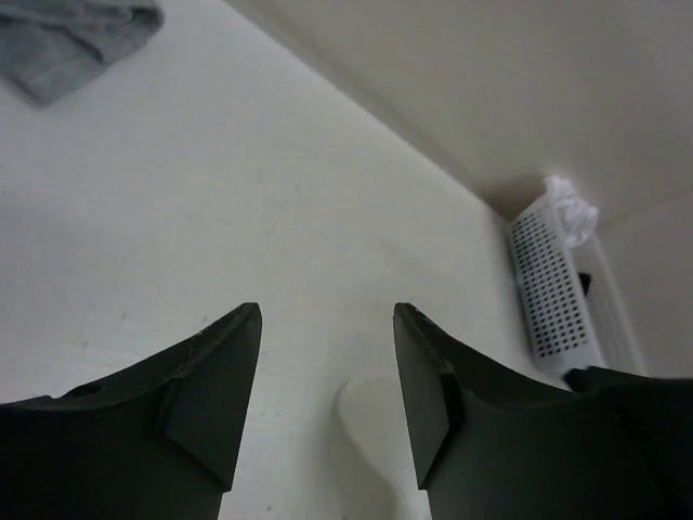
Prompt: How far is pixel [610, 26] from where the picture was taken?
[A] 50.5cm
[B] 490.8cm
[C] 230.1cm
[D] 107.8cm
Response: [A]

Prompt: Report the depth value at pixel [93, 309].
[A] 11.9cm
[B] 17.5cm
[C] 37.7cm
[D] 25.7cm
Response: [D]

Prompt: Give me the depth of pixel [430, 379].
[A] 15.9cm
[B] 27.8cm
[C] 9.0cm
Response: [C]

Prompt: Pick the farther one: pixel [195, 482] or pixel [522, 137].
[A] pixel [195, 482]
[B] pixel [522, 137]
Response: [B]

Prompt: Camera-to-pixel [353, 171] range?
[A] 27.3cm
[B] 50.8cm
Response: [B]

